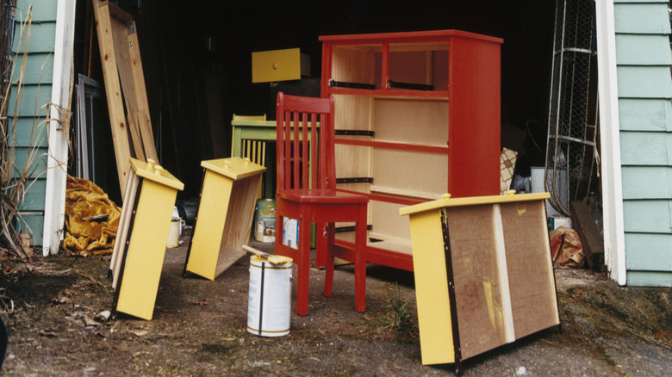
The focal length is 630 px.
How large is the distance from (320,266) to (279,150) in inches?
47.8

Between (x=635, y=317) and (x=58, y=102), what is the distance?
3986 millimetres

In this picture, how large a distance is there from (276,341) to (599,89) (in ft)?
9.42

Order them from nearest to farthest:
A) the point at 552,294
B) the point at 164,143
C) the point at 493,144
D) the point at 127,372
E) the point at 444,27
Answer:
the point at 127,372, the point at 552,294, the point at 493,144, the point at 164,143, the point at 444,27

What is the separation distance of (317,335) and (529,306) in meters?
1.06

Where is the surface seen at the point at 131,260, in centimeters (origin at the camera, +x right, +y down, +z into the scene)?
(-98, 34, 300)

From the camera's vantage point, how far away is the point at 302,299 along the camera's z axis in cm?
338

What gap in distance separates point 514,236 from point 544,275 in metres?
0.34

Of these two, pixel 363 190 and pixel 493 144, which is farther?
pixel 363 190

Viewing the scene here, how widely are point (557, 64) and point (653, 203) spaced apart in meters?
1.95

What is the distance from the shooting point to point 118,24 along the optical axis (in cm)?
548

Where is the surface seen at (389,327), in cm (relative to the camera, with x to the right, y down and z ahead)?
(27, 71, 320)

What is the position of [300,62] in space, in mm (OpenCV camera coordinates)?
(-375, -1325, 6609)

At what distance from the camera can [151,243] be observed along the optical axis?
302cm

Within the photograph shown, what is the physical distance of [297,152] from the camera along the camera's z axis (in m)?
3.87

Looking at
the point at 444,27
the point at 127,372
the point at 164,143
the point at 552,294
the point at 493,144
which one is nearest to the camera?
the point at 127,372

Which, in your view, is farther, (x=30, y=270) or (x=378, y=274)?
(x=378, y=274)

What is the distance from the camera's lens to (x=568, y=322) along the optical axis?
11.6ft

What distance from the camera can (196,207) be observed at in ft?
13.2

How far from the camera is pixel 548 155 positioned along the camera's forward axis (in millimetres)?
5598

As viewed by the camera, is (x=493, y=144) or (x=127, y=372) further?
(x=493, y=144)

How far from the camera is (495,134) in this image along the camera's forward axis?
4133 millimetres

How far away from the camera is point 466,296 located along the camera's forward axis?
8.98 ft
